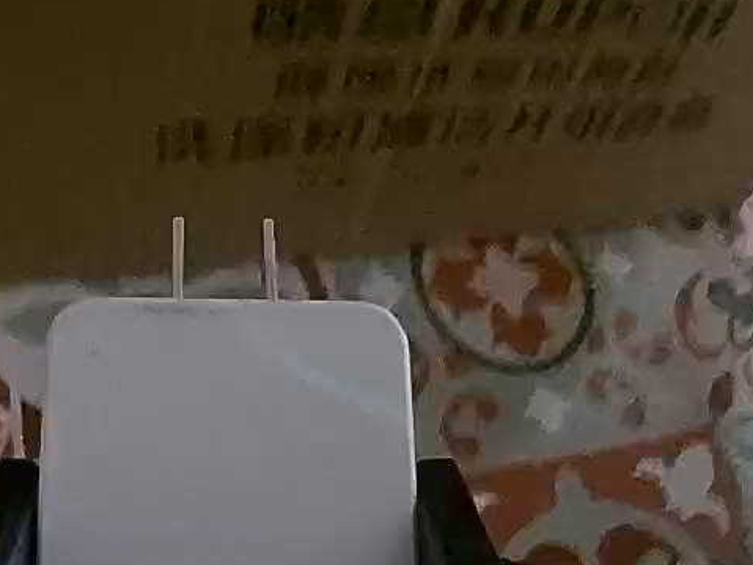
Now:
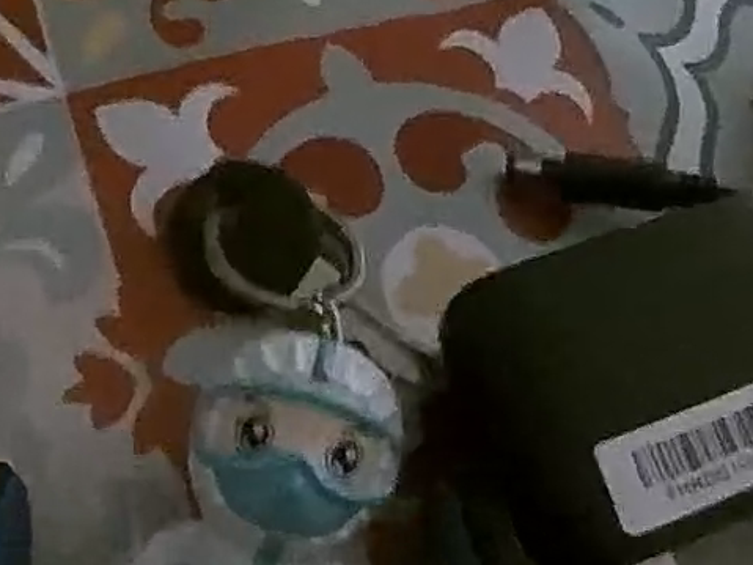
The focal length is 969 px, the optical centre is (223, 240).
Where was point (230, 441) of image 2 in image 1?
out of view
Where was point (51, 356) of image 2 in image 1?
out of view
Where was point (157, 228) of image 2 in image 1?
out of view
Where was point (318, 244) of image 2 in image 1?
out of view
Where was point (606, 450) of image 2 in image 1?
out of view
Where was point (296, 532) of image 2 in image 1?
out of view
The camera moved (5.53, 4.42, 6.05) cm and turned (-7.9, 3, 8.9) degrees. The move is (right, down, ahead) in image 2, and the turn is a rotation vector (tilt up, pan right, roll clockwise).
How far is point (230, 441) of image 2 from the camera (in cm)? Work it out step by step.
Same point in image 1: out of view, so can't triangulate
Depth ~ 10.8 cm
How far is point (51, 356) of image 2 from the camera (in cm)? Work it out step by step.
Same point in image 1: out of view, so can't triangulate
Depth ~ 13.5 cm
